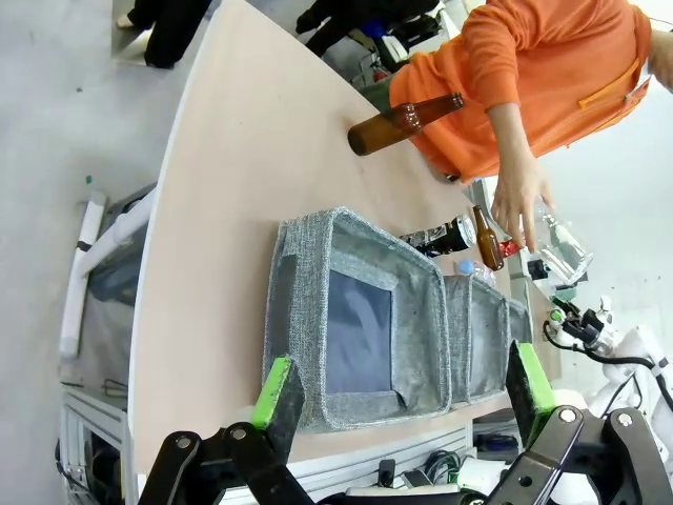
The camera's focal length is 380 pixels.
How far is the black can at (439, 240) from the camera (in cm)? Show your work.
Physical span ~ 4.4 cm
Endpoints: (435, 228), (445, 254)
Apparent span = sqrt((445 - 435)**2 + (254 - 228)**2) = 28 px
Distance from the camera = focal length * physical span / apparent span = 380 * 4.4 / 28 = 59.7 cm
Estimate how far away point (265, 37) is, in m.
0.50
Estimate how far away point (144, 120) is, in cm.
121.4
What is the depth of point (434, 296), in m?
0.57
